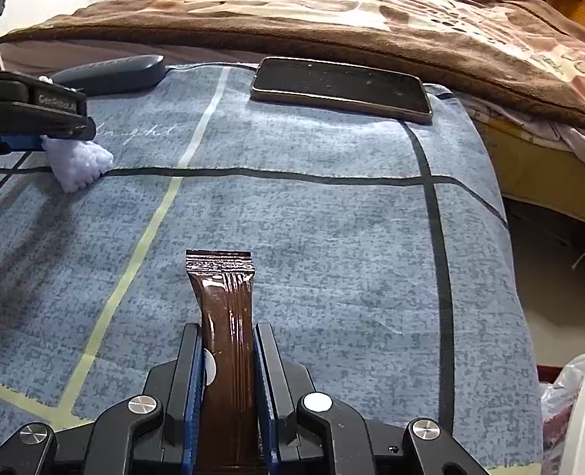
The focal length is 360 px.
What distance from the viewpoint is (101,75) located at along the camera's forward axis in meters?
0.292

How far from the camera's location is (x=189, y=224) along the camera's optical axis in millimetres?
187

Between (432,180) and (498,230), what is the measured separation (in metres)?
0.056

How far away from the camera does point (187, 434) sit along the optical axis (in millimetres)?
66

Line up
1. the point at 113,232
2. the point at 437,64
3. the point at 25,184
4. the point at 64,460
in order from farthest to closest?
the point at 437,64 → the point at 25,184 → the point at 113,232 → the point at 64,460

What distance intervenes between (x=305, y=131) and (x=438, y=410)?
0.644ft

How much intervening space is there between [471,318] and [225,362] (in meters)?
0.115

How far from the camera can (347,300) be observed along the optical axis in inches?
6.28

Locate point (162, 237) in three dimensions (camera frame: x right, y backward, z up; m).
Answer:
(-0.068, -0.181, 0.000)

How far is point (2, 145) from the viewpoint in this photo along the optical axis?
0.592 feet

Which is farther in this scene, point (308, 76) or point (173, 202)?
point (308, 76)

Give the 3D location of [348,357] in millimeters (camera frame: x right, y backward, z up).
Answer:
(25, -142, -49)

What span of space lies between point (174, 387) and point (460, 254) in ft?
0.504

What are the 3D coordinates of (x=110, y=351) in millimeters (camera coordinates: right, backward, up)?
(-78, -137, -51)

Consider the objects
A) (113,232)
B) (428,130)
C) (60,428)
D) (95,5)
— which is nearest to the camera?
(60,428)

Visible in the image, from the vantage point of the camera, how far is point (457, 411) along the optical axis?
0.406ft

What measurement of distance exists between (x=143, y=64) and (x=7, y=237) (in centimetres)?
21.1

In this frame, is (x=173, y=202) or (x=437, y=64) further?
(x=437, y=64)

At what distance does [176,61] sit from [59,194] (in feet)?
1.567

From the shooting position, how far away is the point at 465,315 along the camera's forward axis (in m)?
0.152

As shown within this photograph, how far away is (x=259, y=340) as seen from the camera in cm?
10.7

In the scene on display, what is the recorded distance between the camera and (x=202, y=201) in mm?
200

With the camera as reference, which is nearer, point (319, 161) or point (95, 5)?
point (319, 161)
